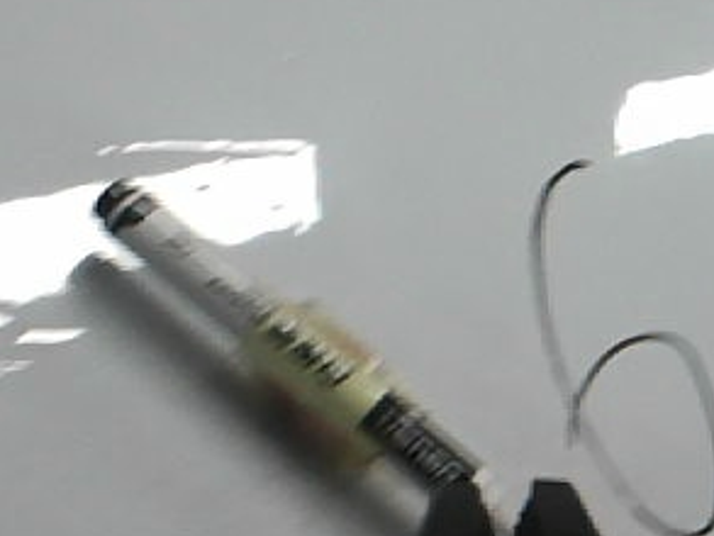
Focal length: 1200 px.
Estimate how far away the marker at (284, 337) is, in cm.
27.8
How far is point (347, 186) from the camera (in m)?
0.341
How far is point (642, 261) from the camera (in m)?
0.382
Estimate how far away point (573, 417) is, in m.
0.337
